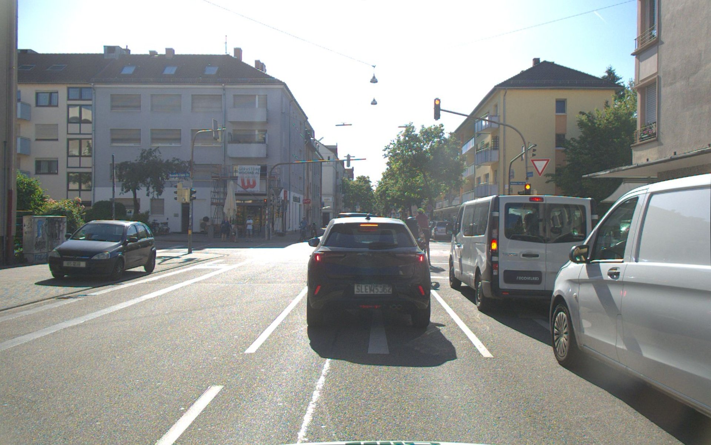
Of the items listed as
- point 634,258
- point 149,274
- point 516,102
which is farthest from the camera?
point 516,102

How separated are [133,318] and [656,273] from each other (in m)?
7.58

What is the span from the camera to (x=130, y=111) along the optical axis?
51147 millimetres

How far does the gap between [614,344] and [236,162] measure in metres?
47.5

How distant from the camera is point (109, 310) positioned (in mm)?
10290

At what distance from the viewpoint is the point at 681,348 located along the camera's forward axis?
14.0 ft

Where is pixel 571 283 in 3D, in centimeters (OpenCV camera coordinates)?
(228, 67, 649)

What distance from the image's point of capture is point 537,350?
23.6 ft

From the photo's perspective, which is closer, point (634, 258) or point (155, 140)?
point (634, 258)

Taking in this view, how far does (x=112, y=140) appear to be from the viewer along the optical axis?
51198mm

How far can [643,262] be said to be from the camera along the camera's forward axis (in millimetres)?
4918

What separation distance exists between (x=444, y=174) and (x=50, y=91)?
3557 centimetres

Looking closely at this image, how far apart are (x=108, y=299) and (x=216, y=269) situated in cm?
720

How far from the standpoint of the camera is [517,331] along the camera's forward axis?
336 inches

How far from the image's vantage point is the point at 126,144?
168 ft

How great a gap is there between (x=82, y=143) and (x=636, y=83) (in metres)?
48.7

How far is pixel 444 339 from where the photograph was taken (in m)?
7.82

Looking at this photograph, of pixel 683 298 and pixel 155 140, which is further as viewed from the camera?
pixel 155 140

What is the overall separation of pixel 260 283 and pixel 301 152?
5272 cm

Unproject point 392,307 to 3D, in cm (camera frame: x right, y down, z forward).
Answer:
(44, 118, 844)

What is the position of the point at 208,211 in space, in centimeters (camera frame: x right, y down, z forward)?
(-1294, -63, 5071)

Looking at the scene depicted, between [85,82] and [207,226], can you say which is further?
[85,82]

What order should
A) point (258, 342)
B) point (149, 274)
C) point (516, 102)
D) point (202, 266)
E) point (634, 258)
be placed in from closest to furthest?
point (634, 258)
point (258, 342)
point (149, 274)
point (202, 266)
point (516, 102)
